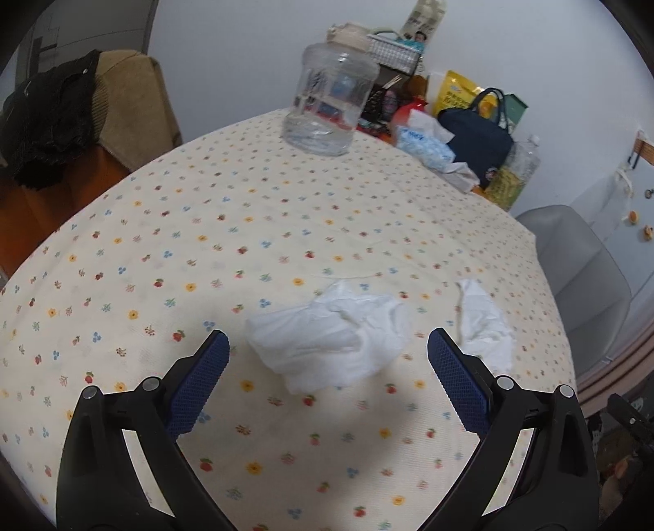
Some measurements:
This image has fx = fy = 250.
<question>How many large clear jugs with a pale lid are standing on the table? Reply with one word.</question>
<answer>One</answer>
<question>Is the worktop @ <163, 228> more than 100 mm from where the picture was taken? Return a boolean.</question>
<answer>true</answer>
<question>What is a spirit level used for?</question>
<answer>A spirit level is used to check whether a surface is perfectly horizontal or vertical.</answer>
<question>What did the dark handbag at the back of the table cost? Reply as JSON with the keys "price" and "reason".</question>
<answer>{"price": null, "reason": "The photo doesn't show what the bag cost, so I can't tell."}</answer>
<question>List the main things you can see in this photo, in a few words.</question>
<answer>Patterned tablecloth, crumpled white items, clear jug, dark bag, bottle, yellow packet, chairs, gripper</answer>
